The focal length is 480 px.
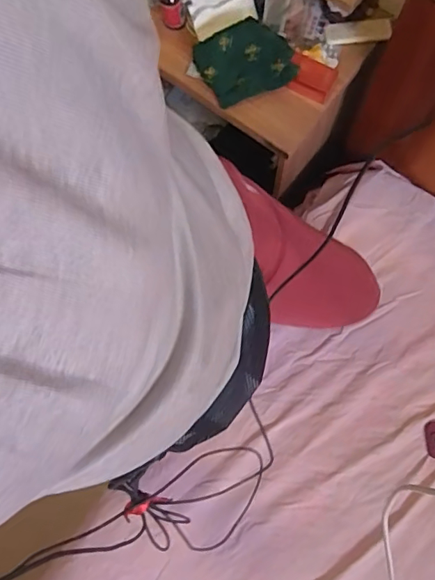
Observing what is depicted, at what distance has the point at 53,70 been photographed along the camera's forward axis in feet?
0.592

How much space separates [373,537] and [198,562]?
0.353 metres

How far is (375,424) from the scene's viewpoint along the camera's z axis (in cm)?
96.3

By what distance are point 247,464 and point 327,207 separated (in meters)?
0.590

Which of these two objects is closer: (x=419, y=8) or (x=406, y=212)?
(x=419, y=8)

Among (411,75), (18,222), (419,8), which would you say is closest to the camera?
(18,222)

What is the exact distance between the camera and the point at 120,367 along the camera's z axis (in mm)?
259

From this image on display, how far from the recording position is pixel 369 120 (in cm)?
106.6

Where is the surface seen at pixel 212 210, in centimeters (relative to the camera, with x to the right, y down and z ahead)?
(-0.3, -6.5, 42.2)

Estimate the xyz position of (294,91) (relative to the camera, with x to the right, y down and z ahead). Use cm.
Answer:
(15.1, -37.2, 95.6)

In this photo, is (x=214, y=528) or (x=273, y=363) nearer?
(x=214, y=528)

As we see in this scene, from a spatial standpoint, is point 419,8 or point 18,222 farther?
point 419,8

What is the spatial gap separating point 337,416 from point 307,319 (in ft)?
1.018

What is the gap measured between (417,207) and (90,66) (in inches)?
40.00

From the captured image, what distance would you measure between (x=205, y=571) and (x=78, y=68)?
96.4 centimetres

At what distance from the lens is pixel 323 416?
0.974 meters

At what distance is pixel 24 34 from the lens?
0.170 meters

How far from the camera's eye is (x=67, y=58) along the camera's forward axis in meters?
0.184

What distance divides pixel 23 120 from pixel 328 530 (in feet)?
3.096

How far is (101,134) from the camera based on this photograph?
20.4 cm

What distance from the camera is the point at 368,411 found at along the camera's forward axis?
972 mm

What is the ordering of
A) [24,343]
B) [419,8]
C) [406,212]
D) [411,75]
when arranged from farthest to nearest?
[406,212]
[411,75]
[419,8]
[24,343]

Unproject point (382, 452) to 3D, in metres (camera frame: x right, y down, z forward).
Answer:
(0.347, 0.344, 0.944)
